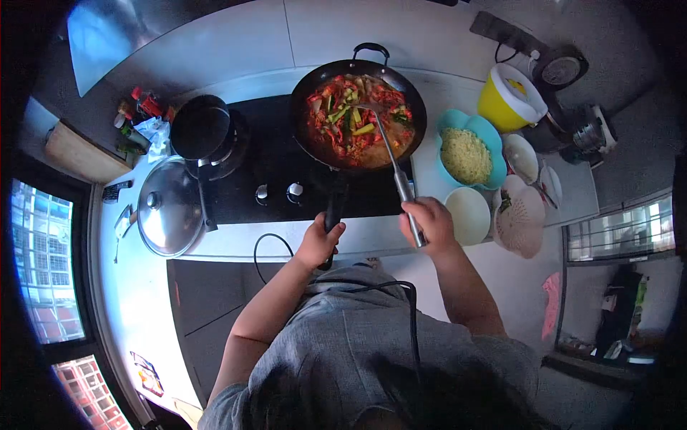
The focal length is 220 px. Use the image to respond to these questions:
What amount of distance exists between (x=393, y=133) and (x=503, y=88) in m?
0.396

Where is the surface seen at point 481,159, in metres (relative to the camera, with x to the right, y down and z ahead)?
(0.388, -0.135, 0.567)

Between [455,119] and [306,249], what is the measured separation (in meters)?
0.583

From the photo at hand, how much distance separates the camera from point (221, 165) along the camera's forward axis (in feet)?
1.764

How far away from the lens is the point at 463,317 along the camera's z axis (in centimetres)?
35.6

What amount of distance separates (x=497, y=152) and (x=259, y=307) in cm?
73.5

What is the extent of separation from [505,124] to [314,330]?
750 mm

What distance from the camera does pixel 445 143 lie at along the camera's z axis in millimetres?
612

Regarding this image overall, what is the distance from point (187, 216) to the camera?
1.707 feet

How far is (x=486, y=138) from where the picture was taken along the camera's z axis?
593 millimetres

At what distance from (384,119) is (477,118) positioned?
0.367 meters

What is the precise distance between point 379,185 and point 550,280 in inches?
79.84

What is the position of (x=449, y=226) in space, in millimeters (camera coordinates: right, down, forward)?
(155, 33, 325)

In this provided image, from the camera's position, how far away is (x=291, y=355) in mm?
197

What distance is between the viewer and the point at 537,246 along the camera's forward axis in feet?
1.688

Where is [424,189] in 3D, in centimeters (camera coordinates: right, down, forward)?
(19.3, -4.3, 56.4)

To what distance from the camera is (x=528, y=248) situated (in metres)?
0.515

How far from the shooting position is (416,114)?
0.505 metres
